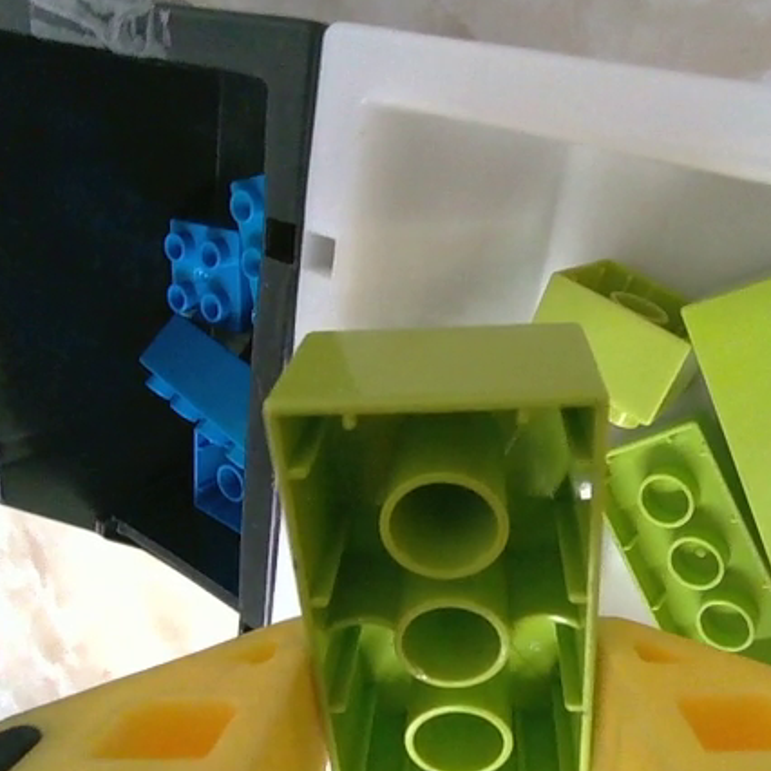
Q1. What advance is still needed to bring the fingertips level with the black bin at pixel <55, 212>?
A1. ~13 centimetres

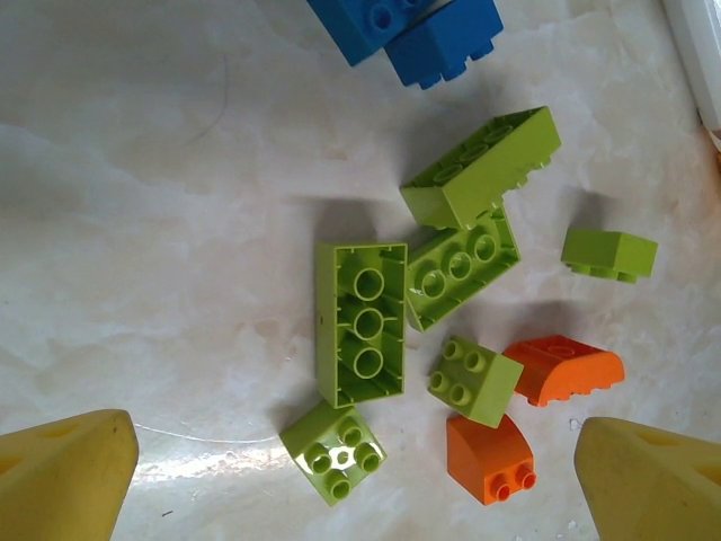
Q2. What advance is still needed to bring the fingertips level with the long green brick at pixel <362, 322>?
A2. ~8 centimetres

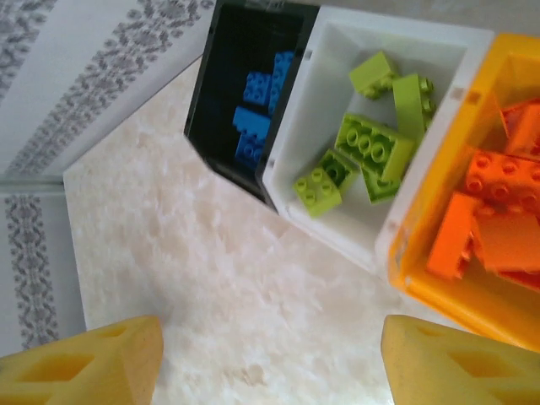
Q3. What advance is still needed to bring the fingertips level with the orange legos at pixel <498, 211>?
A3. ~12 centimetres

